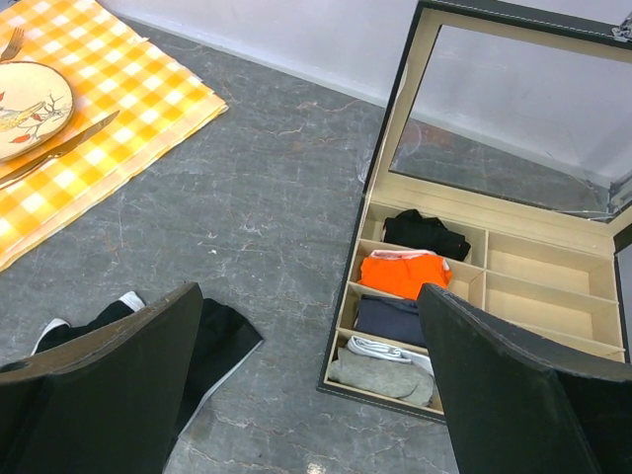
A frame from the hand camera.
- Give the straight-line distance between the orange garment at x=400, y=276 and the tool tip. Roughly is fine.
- I estimate 32 cm.
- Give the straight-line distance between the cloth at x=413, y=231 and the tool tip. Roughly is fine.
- I estimate 36 cm.
